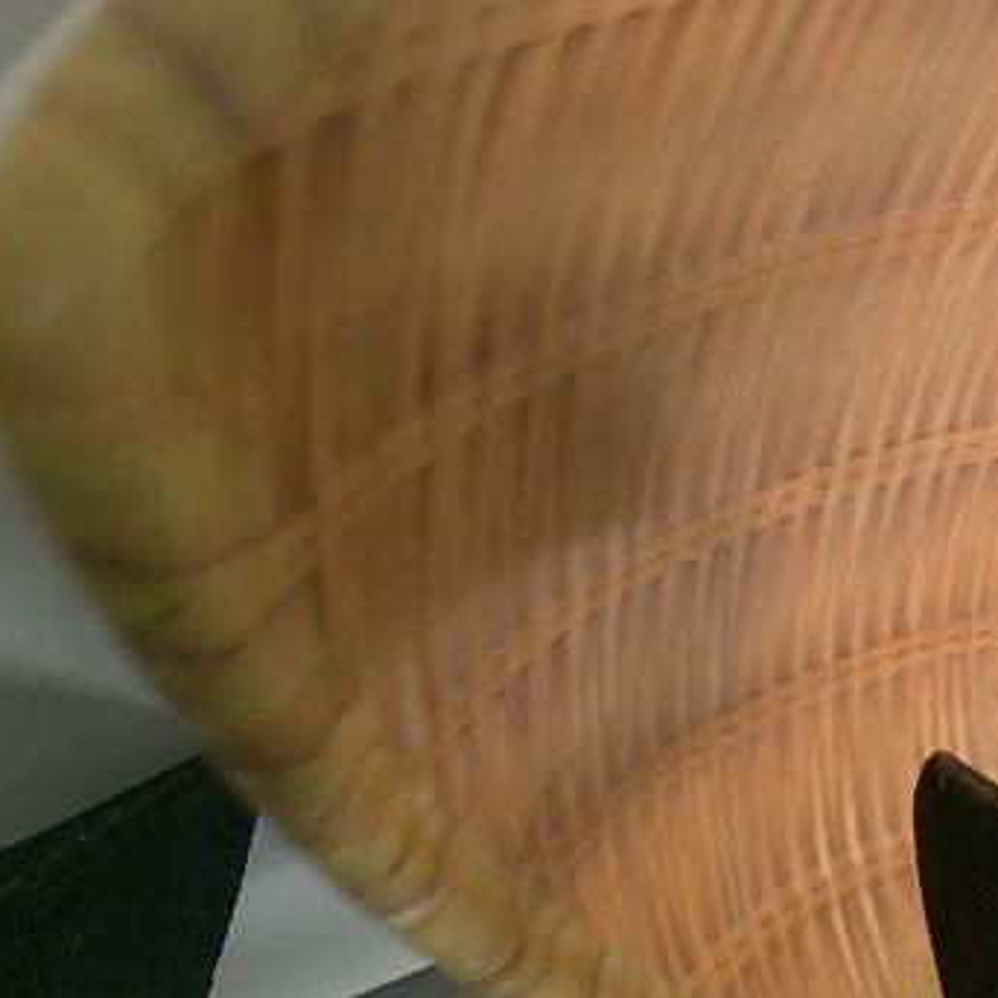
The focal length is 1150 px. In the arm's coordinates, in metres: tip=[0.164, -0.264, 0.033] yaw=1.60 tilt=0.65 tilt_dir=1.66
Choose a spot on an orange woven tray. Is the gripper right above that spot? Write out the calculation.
Orange woven tray: pixel (611, 389)
Going straight down, the gripper lands at: (540, 729)
Offset right in the picture ≈ 0.017 m
Offset up in the picture ≈ 0.043 m
Picture right, in the arm's axes = (cos(yaw), sin(yaw)) = (cos(1.60), sin(1.60)) = (-0.029, 1.000)
Picture up, in the arm's axes = (-sin(yaw), cos(yaw)) = (-1.000, -0.029)
Move = offset right × picture right + offset up × picture up = 0.017 × (-0.029, 1.000) + 0.043 × (-1.000, -0.029) = (-0.043, 0.016) m
Target = tip + move = (0.164, -0.264) + (-0.043, 0.016) = (0.121, -0.248) m
Distance to move = √((-0.043)² + 0.016²) = 0.046 m
Lined up (within 0.02 m)? 0.046 ≥ 0.02, so no
